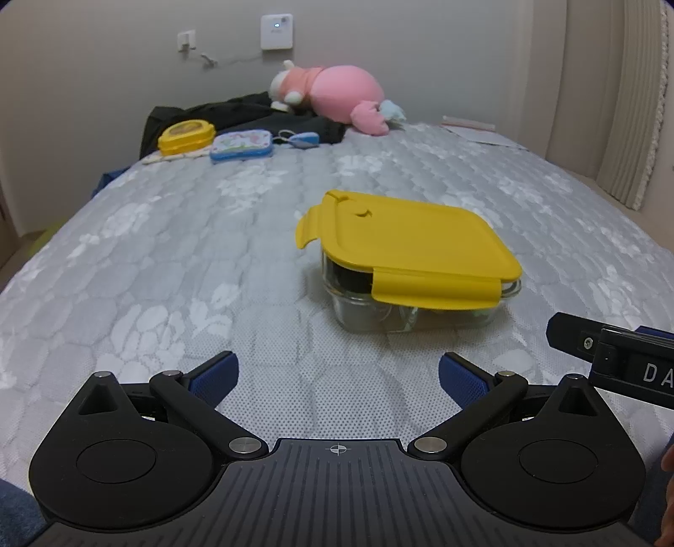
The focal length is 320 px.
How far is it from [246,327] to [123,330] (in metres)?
0.134

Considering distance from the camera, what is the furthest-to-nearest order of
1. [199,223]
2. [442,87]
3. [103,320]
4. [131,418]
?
1. [442,87]
2. [199,223]
3. [103,320]
4. [131,418]

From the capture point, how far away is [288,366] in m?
0.254

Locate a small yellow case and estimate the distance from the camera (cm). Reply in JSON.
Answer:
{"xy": [185, 135], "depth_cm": 71.0}

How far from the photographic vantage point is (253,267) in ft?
1.179

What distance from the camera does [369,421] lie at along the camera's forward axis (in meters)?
0.218

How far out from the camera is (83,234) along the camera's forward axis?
0.410 meters

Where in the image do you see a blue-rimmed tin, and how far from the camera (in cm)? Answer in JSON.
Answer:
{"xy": [242, 145], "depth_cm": 67.3}

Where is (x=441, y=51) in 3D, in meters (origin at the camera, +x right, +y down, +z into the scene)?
(0.445, -0.977, 1.052)

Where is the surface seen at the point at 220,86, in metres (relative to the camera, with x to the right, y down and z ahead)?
(-0.500, -0.817, 1.100)

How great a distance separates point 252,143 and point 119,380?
0.617m

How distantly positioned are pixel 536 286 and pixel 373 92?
34.50 inches

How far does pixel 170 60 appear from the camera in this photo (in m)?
0.984

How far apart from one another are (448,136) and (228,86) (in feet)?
3.015

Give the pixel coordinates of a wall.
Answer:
(105, 63)

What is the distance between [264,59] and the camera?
3.452ft

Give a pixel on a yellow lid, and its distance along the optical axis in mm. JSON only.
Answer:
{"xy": [415, 248], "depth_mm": 274}

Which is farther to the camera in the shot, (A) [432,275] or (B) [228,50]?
(B) [228,50]

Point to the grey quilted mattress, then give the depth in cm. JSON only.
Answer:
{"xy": [177, 253], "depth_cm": 37.6}

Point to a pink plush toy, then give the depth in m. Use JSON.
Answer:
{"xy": [333, 95], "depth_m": 0.899}

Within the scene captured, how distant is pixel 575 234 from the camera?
0.483 meters

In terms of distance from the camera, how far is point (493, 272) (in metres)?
0.253

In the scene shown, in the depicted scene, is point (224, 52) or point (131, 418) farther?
point (224, 52)
